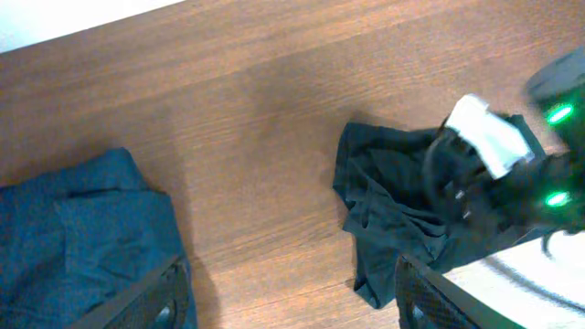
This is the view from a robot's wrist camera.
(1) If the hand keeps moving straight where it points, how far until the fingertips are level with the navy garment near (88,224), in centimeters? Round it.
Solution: 22
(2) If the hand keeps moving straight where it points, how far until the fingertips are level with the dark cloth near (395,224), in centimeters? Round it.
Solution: 24
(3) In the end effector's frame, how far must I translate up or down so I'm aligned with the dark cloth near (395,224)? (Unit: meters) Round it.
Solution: 0.16 down
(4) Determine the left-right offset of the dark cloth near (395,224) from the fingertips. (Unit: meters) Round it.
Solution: 0.13 right
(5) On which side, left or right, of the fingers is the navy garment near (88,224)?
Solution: left
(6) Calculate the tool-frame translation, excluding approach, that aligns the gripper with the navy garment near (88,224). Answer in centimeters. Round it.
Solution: 25 left, then 15 down
